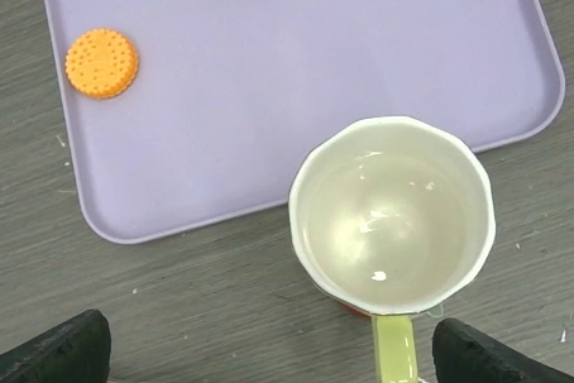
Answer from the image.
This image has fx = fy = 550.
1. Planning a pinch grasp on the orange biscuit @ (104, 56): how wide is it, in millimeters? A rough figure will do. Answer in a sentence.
A grasp on the orange biscuit @ (104, 56) requires a jaw opening of about 50 mm.
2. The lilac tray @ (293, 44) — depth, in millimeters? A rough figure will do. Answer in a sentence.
Measured from the camera, the lilac tray @ (293, 44) is 357 mm away.
